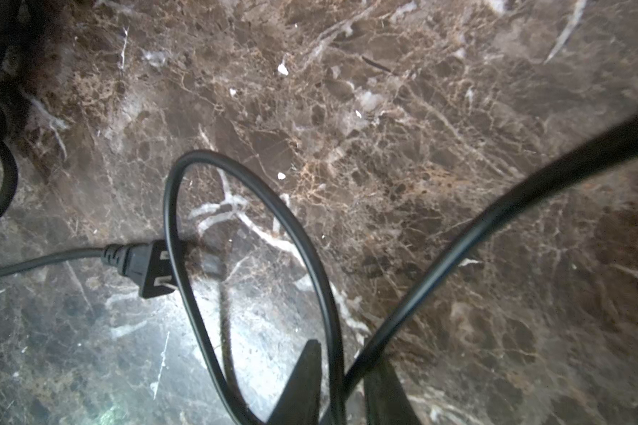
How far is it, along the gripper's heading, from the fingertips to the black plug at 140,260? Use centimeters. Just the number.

3.5

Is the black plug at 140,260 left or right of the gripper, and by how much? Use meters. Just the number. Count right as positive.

-0.102

